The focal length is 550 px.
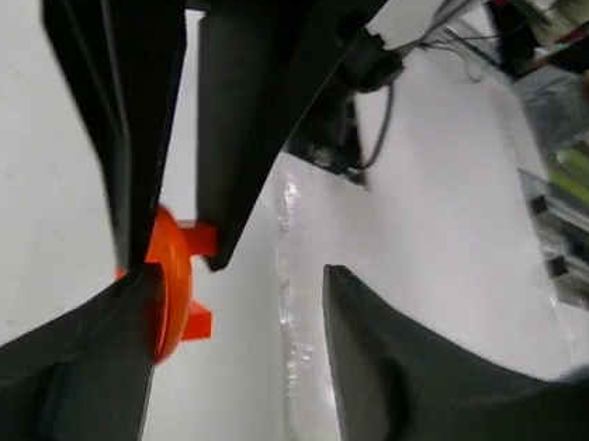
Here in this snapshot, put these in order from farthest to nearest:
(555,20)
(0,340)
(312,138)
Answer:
1. (555,20)
2. (312,138)
3. (0,340)

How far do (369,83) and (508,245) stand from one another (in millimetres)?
383

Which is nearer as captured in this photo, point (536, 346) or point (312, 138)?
point (312, 138)

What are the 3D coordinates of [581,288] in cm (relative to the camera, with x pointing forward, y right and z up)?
(91.0, 46.0, -11.0)

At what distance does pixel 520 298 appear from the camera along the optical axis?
76.2cm

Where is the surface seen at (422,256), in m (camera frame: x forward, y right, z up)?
(0.650, 0.148, -0.042)

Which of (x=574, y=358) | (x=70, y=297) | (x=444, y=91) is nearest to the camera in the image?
(x=70, y=297)

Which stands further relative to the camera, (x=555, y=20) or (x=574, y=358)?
(x=555, y=20)

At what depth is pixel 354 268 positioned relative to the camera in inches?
22.03

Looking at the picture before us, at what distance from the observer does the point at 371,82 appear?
555 millimetres

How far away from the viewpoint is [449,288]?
2.151 feet

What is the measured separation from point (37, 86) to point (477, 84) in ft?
2.663

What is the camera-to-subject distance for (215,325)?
42.4cm

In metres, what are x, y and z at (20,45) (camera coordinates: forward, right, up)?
(0.415, -0.215, 0.137)

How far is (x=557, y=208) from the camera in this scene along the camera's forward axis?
955mm

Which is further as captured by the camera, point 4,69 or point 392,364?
point 4,69

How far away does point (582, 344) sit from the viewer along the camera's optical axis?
824 mm

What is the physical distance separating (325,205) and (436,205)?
211mm

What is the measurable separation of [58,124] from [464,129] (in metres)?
0.658

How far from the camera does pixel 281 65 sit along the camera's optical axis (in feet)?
0.384

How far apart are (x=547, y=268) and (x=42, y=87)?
0.751 meters

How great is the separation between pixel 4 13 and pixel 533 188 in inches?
33.32

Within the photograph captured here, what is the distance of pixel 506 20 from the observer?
1568mm
